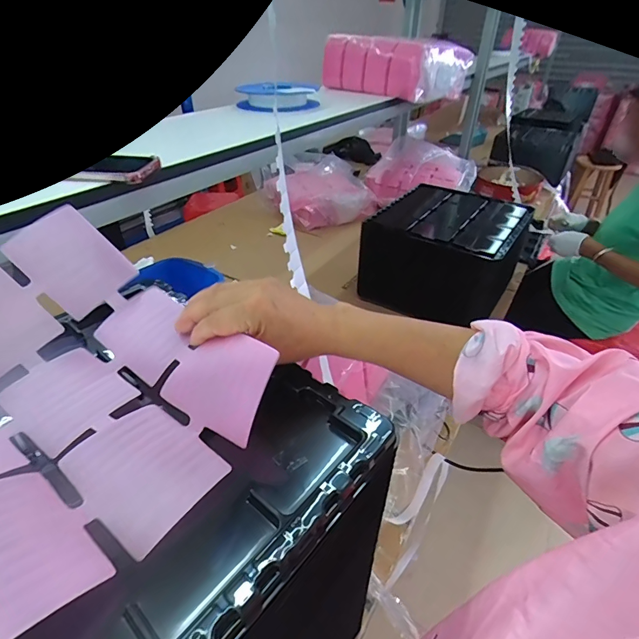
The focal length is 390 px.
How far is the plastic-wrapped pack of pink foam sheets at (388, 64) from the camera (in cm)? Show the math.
Endpoints: (322, 65), (468, 73)
Actual span ≈ 43.3 cm
Span in pixels = √((468 − 322)² + (73 − 65)²) = 146 px
Depth = focal length × actual span ÷ span in pixels = 390 × 43.3 ÷ 146 = 115.7 cm
